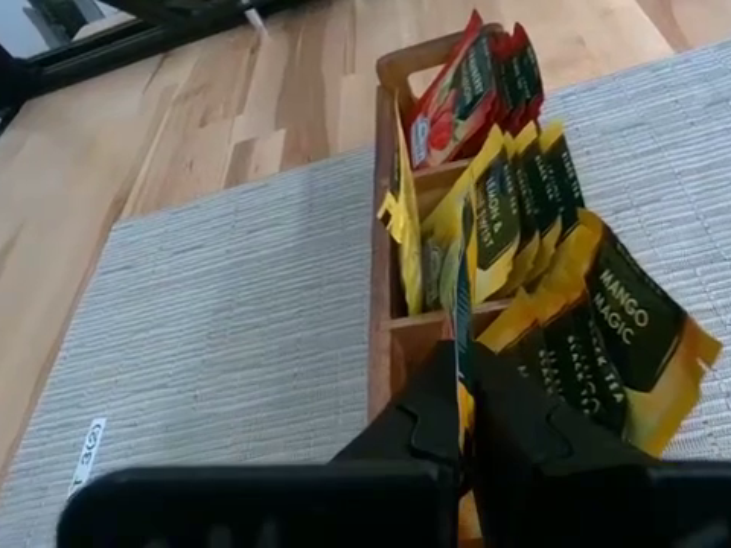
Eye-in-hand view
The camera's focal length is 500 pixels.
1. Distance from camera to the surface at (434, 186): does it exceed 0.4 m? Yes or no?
no
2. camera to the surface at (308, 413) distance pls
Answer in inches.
around 8.9 in
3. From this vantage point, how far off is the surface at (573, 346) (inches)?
around 5.1 in
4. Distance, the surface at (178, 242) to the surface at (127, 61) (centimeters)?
around 35.6 cm
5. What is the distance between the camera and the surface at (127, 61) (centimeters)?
around 58.5 cm
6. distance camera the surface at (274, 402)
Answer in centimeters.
around 23.8 cm
